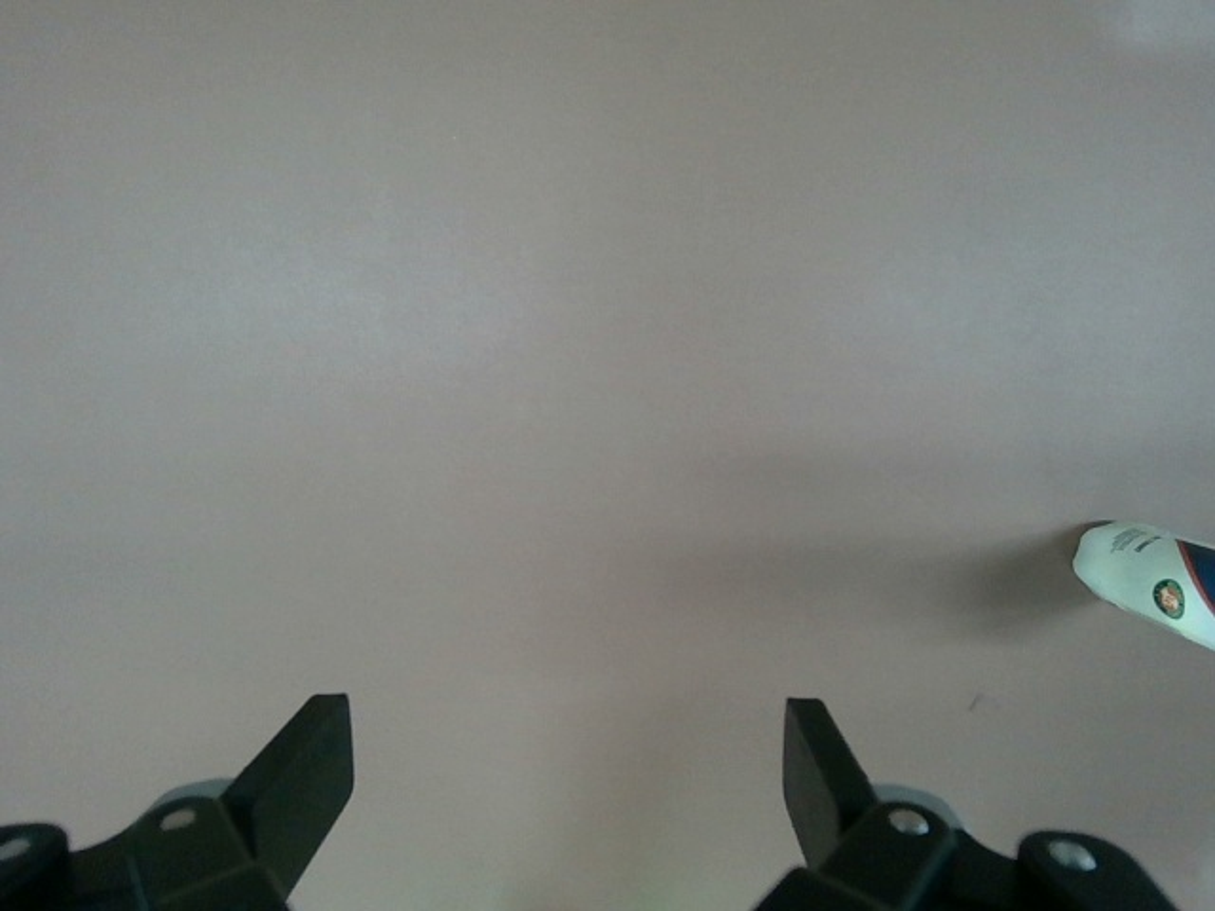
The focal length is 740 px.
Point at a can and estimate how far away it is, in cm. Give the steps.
Position in the image: (1153, 587)
Opposite edges: (1138, 613), (1173, 534)
Size in pixels = √((1173 - 1138)² + (613 - 534)²) = 86 px
Actual size ≈ 6.9 cm
Distance = focal length · actual size / size in pixels = 740 · 6.9 / 86 = 59.4 cm
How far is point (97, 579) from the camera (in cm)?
64.1
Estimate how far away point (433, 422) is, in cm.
63.1
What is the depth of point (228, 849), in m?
0.100
